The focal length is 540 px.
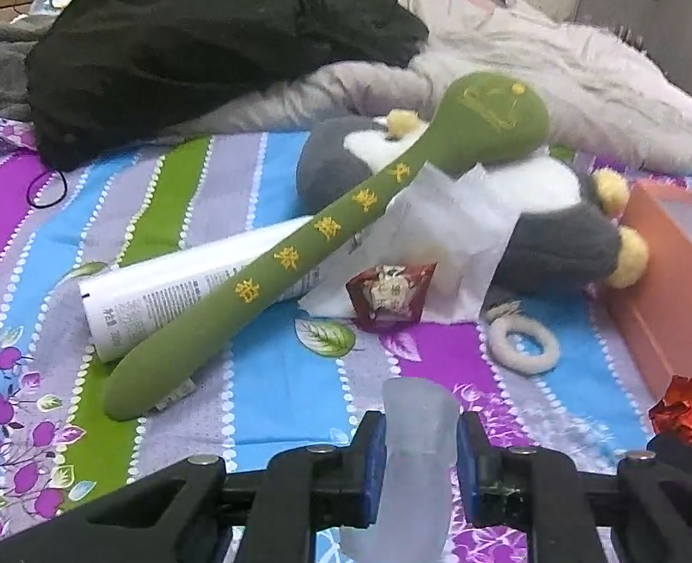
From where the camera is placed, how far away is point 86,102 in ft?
1.716

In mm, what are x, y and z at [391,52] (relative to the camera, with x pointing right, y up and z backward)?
(53, 301, -661)

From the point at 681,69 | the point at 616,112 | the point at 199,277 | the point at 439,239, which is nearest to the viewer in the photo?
the point at 199,277

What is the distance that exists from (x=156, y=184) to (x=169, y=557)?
50.7cm

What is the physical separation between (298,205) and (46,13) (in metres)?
1.259

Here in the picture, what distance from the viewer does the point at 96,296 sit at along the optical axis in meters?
0.335

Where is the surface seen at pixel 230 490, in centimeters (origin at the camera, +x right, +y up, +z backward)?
(-2.3, -3.9, -9.4)

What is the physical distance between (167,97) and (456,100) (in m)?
0.318

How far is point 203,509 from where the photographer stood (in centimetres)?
8.4

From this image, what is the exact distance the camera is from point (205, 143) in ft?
1.911

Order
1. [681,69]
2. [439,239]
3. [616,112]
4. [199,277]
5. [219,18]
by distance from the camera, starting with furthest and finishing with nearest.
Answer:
[681,69]
[616,112]
[219,18]
[439,239]
[199,277]

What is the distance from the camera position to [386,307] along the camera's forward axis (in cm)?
39.3

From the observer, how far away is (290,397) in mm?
348

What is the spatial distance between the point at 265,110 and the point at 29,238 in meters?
0.309

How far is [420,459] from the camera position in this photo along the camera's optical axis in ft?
0.462

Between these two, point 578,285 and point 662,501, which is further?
point 578,285

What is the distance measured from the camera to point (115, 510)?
8.0 cm

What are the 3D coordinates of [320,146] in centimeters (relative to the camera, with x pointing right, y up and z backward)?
(-2.5, 12.1, -47.4)

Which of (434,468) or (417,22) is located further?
(417,22)

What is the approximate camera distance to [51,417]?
30.4 centimetres

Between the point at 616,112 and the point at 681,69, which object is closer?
the point at 616,112

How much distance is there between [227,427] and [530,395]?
0.219m

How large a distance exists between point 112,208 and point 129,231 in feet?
0.145
